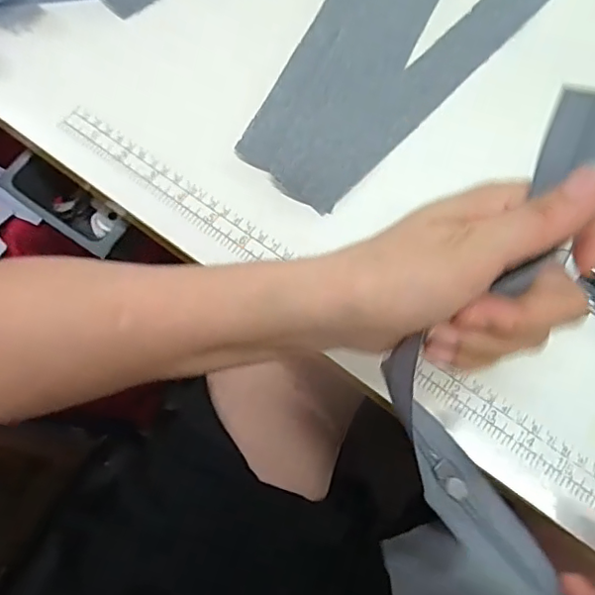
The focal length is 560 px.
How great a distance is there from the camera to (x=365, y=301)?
0.210 m

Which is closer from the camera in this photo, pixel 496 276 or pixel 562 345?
pixel 496 276

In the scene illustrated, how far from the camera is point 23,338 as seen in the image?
0.824ft

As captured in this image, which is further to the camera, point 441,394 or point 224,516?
point 224,516

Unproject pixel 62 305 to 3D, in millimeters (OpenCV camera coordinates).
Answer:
(-101, 4, 256)

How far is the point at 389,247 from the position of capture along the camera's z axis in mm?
214

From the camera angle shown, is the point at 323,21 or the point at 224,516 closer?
the point at 323,21

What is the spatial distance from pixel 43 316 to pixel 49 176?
0.782 ft

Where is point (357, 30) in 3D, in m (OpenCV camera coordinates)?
(0.043, -0.184, 0.386)

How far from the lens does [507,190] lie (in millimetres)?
217

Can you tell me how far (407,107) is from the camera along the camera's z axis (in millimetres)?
376

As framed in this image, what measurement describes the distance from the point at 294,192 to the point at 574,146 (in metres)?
0.185

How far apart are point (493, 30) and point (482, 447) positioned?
0.951ft

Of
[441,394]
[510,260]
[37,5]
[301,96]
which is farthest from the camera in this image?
[37,5]

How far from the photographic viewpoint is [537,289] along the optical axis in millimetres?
214

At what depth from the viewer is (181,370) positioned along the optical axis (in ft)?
0.892

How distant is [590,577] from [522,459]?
0.240ft

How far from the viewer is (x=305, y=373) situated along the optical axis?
0.440 m

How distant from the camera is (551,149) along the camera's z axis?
0.211 metres

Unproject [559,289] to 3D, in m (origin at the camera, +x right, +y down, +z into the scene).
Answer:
(0.106, -0.003, 0.215)

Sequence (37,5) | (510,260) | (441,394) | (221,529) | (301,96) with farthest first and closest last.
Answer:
(221,529)
(37,5)
(301,96)
(441,394)
(510,260)

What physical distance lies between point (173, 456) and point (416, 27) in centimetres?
38.8

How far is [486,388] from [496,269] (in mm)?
135
